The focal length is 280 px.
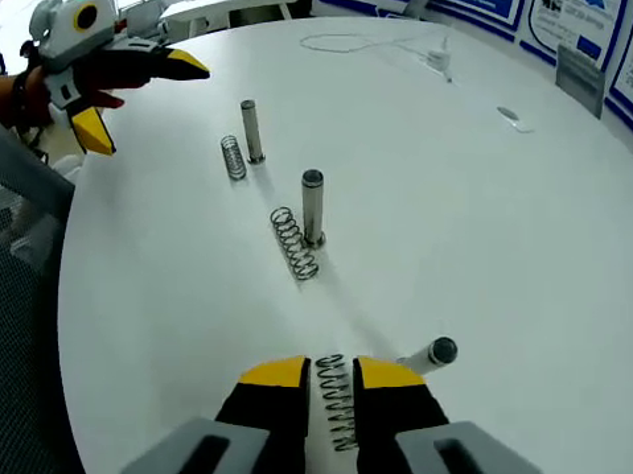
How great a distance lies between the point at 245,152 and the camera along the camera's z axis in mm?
247

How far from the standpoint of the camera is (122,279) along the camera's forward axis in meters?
0.17

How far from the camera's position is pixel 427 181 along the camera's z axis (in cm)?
22.6

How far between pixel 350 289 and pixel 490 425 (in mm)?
126

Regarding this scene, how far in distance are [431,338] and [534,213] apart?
17.5 cm

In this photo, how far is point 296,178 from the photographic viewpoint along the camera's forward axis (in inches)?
8.86

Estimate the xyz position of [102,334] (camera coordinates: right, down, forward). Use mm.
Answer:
(-148, 68, 141)

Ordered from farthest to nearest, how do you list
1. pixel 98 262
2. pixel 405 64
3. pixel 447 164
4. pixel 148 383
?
pixel 405 64, pixel 447 164, pixel 98 262, pixel 148 383

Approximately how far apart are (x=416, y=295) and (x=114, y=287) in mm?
211

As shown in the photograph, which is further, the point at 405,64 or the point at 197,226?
the point at 405,64

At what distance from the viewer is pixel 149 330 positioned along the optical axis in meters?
0.15

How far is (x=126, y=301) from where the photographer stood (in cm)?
15.7

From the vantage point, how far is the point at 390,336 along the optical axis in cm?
15.1

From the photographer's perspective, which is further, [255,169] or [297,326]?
[255,169]

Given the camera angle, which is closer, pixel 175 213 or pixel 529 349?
pixel 529 349

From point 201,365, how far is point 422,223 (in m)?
0.18

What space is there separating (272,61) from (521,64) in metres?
0.84

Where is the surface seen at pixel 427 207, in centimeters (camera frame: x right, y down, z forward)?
(8.8, -2.3, 20.9)

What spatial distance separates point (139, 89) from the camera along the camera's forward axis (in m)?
0.37

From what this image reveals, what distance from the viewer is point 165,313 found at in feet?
0.51

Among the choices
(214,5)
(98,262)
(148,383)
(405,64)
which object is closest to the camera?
(148,383)

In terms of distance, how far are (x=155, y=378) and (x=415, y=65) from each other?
56.2cm

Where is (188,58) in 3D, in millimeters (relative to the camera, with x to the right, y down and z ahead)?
(-120, -161, 198)
